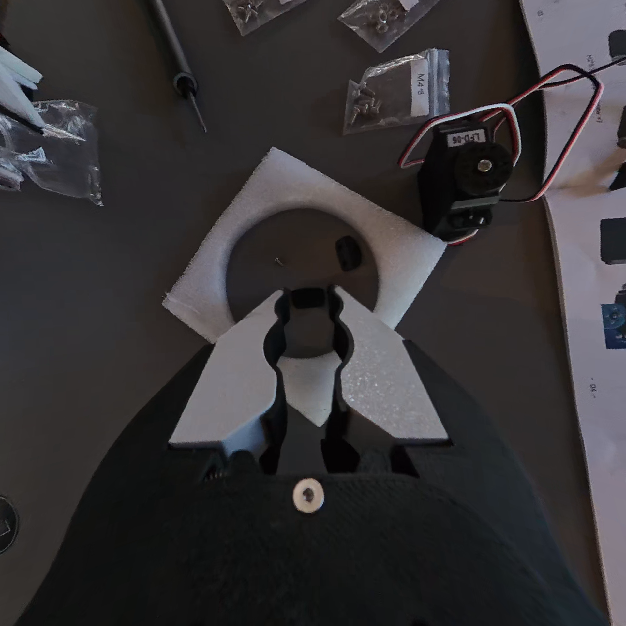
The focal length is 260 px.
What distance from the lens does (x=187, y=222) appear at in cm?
17.4

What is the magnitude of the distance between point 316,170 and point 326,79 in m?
0.072

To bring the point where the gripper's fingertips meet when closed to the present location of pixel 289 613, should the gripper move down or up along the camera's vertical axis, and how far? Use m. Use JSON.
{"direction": "down", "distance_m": 0.056}

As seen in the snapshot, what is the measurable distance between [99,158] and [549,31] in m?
0.293

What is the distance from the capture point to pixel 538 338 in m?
0.137

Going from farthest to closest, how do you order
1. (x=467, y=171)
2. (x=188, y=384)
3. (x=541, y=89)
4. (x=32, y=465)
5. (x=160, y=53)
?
(x=160, y=53) > (x=32, y=465) > (x=541, y=89) > (x=467, y=171) > (x=188, y=384)

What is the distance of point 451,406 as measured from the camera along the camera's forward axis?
2.82 inches

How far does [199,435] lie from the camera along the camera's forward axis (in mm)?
65

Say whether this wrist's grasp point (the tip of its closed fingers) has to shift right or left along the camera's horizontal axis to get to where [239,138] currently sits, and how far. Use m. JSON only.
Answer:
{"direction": "left", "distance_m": 0.048}

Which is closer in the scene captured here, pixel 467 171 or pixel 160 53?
pixel 467 171

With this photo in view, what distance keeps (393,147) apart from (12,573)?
0.353m

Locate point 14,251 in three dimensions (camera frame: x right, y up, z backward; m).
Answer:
(-0.217, 0.045, -0.191)

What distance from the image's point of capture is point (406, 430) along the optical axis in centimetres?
6.6

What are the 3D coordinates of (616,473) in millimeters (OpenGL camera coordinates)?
(144, -76, -125)

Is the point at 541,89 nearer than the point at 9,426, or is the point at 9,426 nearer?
the point at 541,89

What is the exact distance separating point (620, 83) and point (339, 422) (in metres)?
0.219

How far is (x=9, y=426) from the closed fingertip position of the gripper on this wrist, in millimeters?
221

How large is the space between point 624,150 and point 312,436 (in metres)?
0.221

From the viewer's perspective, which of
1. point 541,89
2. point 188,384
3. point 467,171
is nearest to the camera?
point 188,384

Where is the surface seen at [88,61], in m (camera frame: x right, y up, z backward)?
(-0.172, 0.193, -0.201)

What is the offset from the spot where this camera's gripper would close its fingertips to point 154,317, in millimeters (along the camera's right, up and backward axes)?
(-101, -16, -16)

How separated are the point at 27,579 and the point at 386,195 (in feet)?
1.051

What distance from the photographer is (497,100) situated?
0.153 metres

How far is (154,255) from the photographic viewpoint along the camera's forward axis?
175mm

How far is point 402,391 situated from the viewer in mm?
76

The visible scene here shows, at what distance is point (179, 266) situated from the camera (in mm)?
171

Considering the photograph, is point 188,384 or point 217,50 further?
point 217,50
